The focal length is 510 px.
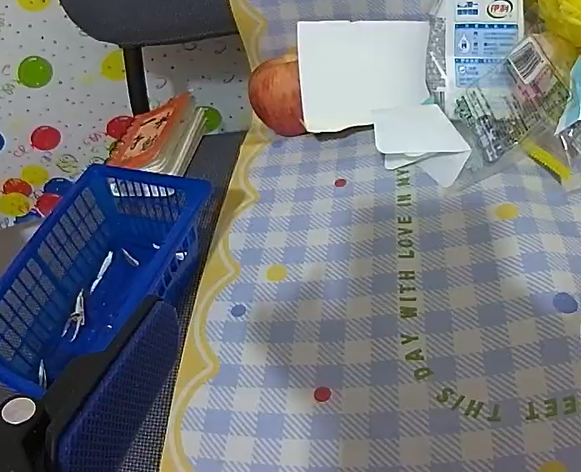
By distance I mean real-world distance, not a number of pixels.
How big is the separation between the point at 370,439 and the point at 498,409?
0.066m

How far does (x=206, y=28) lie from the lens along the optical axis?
437 millimetres

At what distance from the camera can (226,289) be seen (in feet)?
1.119

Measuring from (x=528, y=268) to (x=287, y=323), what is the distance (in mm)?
148

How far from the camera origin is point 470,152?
1.184ft

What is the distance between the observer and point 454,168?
14.05 inches

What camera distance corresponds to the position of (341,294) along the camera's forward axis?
1.032 ft

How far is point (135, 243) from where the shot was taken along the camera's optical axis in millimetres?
379

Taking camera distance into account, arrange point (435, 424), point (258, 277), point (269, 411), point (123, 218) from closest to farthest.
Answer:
point (435, 424) < point (269, 411) < point (258, 277) < point (123, 218)

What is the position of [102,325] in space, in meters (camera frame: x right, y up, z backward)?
(-0.126, -0.062, -0.327)

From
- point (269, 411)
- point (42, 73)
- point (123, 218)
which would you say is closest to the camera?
point (269, 411)

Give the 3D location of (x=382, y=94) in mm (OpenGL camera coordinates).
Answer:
(72, 112, -394)

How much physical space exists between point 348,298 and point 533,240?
120 mm

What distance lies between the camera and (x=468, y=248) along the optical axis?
307 millimetres

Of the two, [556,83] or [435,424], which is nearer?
[435,424]

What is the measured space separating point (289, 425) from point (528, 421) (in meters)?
0.123

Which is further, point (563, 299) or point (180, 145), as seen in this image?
point (180, 145)

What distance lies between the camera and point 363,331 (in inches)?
11.52

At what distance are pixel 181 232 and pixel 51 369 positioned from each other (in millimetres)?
133

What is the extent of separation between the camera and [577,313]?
25.1cm

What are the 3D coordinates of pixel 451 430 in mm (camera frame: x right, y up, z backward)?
(77, -101, -238)

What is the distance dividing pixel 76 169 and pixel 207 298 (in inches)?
18.20
